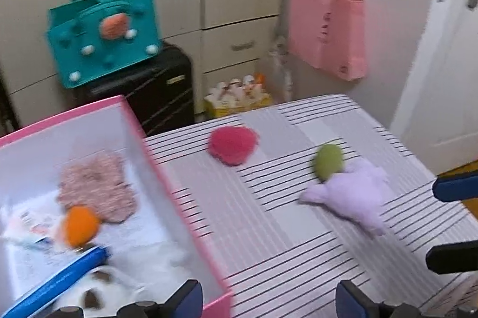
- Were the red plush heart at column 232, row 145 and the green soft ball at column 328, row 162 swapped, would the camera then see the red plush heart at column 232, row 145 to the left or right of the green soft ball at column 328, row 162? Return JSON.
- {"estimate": "right"}
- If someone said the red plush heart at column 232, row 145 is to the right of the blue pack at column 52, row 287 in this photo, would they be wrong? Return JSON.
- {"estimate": "no"}
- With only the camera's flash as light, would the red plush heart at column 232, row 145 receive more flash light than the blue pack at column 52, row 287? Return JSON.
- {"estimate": "no"}
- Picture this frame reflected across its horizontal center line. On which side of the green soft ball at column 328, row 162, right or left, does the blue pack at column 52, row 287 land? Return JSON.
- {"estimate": "left"}
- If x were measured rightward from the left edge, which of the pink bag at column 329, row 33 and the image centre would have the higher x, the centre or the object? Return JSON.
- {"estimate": "the object"}
